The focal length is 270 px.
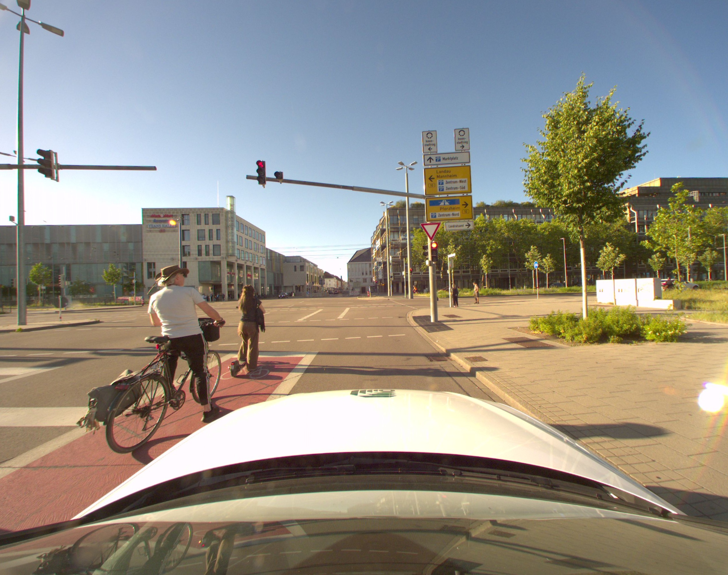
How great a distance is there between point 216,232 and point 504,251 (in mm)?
64285

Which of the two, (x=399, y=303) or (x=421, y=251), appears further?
(x=421, y=251)

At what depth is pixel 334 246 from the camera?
34329 mm

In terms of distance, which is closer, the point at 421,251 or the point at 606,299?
the point at 606,299

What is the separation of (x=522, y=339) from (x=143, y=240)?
76.6 meters

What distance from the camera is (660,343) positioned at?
18.3ft

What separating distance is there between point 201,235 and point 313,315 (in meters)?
59.4

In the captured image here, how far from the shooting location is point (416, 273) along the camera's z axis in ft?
220

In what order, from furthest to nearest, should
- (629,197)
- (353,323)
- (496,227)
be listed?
(496,227)
(353,323)
(629,197)

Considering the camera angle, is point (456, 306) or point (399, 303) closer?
point (456, 306)

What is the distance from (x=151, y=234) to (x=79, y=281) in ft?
52.6

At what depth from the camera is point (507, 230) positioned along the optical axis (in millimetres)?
53979

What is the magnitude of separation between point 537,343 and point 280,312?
1507 centimetres

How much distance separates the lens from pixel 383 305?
21.2 meters

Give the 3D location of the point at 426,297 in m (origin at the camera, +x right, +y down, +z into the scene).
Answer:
(6.30, 1.28, 29.83)

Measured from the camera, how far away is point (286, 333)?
30.1ft

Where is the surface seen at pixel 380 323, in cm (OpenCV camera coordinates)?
(49, 153, 1125)

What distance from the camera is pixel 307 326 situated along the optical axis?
10.8 metres

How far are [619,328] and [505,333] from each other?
7.94 ft

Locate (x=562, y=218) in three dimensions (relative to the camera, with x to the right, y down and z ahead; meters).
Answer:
(5.33, -1.85, 7.50)

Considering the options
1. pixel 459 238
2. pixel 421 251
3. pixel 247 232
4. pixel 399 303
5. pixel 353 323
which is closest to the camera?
pixel 353 323

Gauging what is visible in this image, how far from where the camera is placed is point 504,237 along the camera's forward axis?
58152 mm

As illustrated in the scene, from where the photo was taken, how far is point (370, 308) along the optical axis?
64.2 feet
